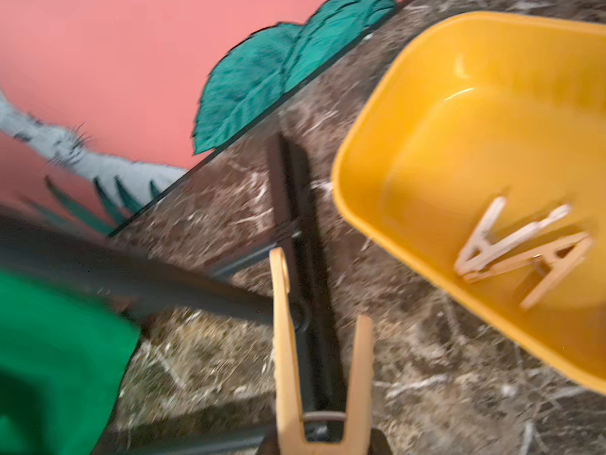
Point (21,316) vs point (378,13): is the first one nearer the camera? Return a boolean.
True

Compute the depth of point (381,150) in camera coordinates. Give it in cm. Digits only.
29.6

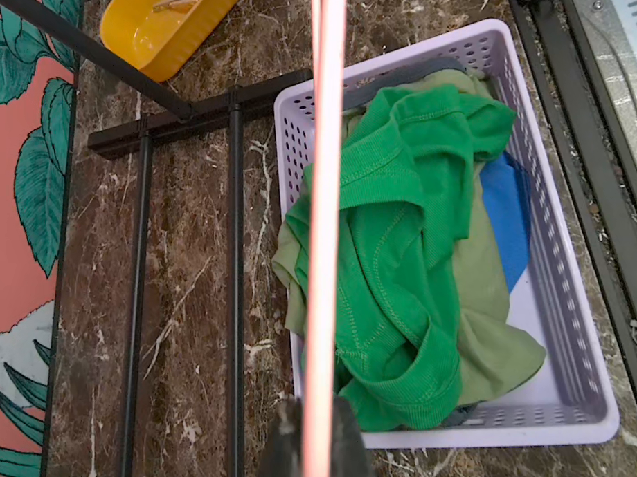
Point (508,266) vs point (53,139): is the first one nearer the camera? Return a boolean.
True

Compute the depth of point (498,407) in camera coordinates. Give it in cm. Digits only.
45.7

